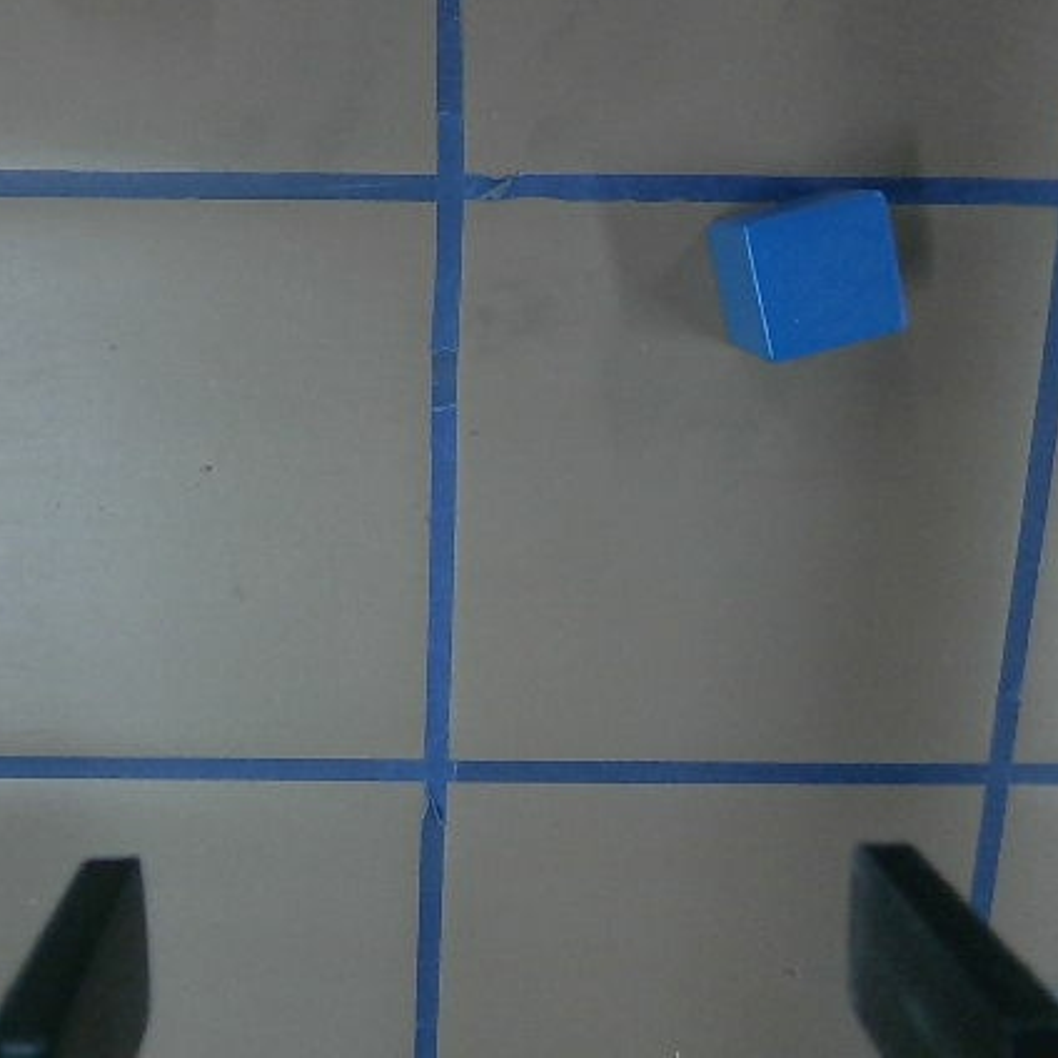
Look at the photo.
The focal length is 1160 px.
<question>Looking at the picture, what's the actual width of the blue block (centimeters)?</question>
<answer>6.2 centimeters</answer>
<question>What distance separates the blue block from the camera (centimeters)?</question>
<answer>39.5 centimeters</answer>
